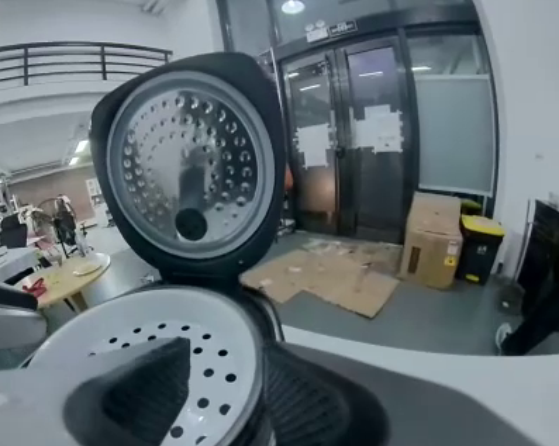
distance to pixel (54,185) minus distance to the tray at (228,348) (mm) = 4038
foreground pick, pixel (300,242) vs pixel (224,235) = pixel (224,235)
camera range to pixel (89,97) (mm) = 2079
pixel (228,147) depth (from camera) (mm) = 224
